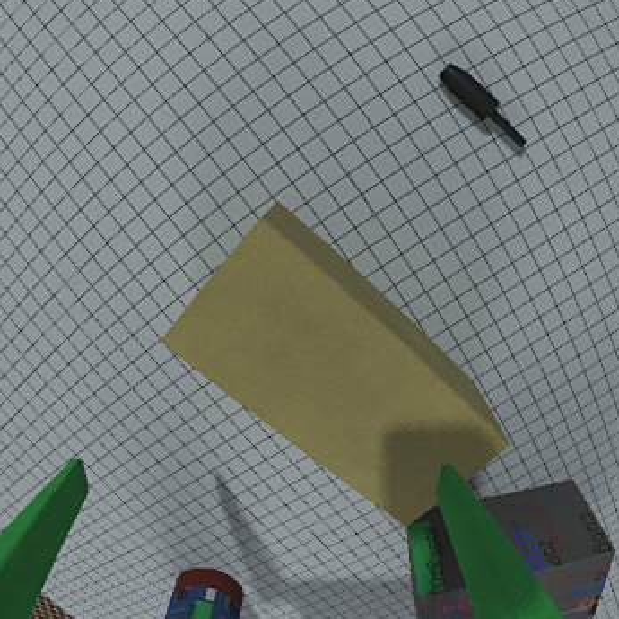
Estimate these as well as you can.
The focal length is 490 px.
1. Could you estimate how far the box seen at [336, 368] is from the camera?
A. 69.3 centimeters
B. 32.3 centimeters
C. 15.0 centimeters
C.
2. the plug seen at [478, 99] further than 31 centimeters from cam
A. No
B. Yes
A.
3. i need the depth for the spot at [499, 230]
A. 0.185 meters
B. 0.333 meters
A.
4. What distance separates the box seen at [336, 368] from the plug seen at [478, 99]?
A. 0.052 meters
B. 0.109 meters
B.
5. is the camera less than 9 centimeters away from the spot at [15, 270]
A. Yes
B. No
B.
